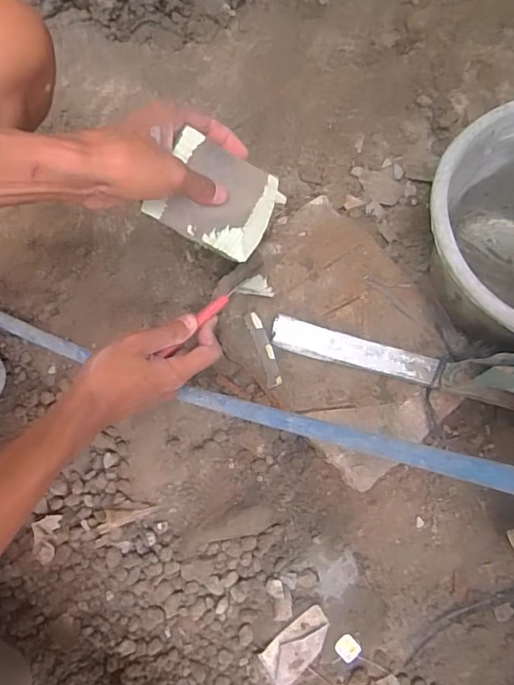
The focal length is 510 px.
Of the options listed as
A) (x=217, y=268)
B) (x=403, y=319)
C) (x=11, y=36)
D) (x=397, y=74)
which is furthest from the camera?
(x=397, y=74)

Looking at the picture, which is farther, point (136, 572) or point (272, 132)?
point (272, 132)

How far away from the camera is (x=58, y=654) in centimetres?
56.0

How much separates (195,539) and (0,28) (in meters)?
0.520

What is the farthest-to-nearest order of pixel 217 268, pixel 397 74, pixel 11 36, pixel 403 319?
pixel 397 74, pixel 217 268, pixel 403 319, pixel 11 36

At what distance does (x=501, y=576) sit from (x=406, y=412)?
10.08 inches

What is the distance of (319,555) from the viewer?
22.79 inches

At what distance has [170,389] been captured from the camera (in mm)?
471

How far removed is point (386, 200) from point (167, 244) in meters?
0.280

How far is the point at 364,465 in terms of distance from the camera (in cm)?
51.7

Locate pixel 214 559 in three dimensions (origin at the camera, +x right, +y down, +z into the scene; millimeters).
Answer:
(-49, 249, 581)

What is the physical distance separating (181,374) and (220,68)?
0.467m

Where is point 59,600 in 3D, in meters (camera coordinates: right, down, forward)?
(-0.222, 0.290, 0.569)

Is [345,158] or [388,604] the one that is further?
[345,158]

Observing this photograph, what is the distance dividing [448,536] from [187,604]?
309mm

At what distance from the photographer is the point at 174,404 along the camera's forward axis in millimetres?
591

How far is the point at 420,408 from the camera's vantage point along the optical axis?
21.14 inches

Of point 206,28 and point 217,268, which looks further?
point 206,28

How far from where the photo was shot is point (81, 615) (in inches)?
22.32

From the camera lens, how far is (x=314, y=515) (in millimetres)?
588

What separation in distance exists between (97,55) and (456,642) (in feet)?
2.885

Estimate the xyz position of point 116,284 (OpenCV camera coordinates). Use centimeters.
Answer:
(-17.2, -7.1, 61.8)

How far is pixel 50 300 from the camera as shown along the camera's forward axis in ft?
2.066
